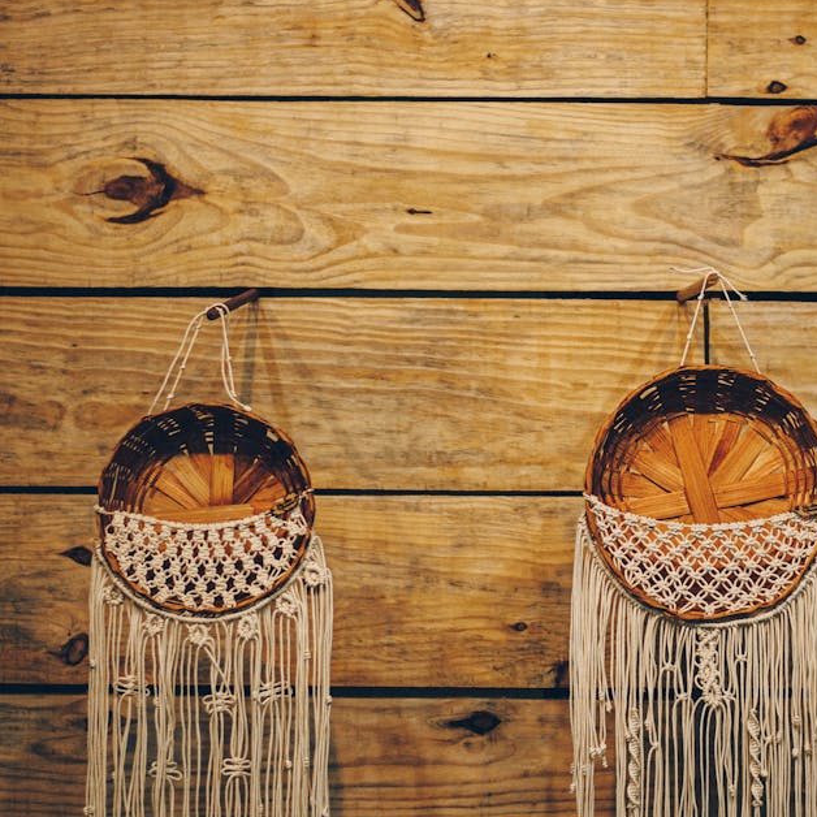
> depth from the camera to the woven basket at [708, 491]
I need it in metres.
1.40 m.
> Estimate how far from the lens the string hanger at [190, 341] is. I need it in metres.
1.48 m.
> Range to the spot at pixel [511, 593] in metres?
1.48 m.
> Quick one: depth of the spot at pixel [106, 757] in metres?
1.44 m.
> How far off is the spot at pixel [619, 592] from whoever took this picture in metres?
1.38 m.
